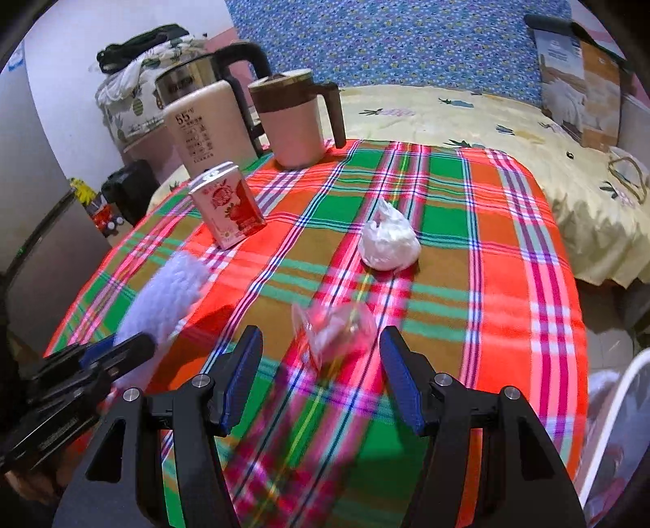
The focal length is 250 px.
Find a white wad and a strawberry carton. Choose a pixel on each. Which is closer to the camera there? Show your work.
White wad: pixel (389, 243), depth ≈ 15.7 cm
Strawberry carton: pixel (228, 211), depth ≈ 22.1 cm
Comparison: 15.7 < 22.1
Closer to the camera: white wad
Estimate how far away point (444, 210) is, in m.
0.21
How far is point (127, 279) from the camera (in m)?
0.25
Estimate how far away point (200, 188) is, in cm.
19.3
